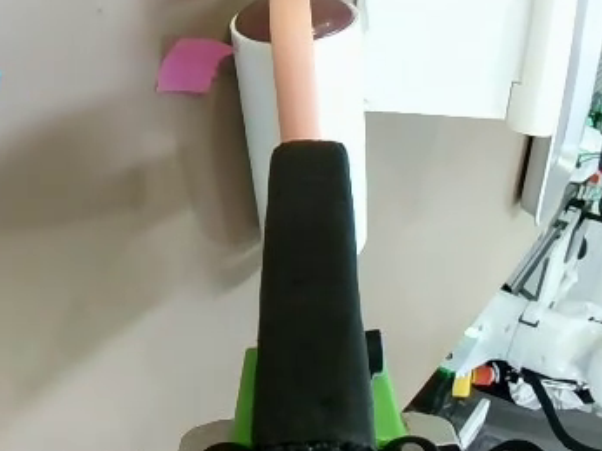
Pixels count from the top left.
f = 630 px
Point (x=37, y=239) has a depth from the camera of 176 mm.
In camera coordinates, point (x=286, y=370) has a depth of 112 mm.
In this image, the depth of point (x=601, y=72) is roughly 2408 mm.
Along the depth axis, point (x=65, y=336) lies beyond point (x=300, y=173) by 40 mm.
